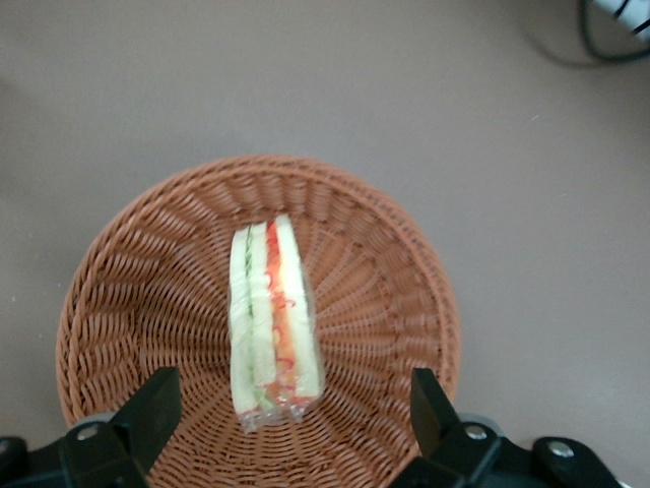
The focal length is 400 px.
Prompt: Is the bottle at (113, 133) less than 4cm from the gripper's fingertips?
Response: The camera can't see the bottle from here.

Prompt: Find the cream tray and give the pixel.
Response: This photo doesn't show any cream tray.

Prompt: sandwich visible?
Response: yes

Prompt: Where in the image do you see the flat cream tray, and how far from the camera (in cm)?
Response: I can't tell, because I don't see any flat cream tray.

